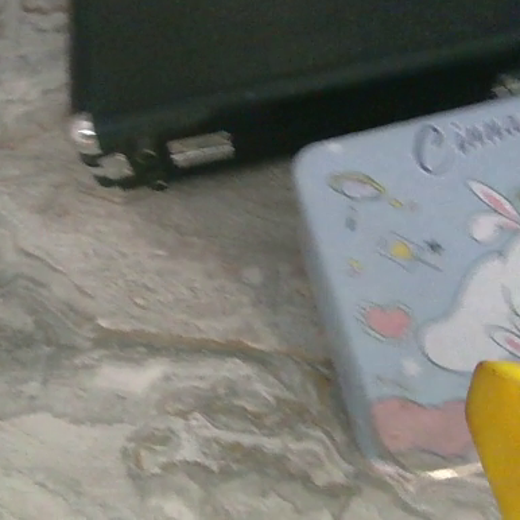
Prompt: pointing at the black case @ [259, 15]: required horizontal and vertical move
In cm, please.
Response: right 3.2cm; up 3.8cm

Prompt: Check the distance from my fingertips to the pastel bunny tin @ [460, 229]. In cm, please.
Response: 14.6cm

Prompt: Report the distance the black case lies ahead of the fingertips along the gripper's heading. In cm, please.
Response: 23.0cm

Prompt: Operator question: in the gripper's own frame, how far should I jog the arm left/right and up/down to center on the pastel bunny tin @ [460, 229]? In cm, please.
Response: right 9.8cm; down 2.4cm

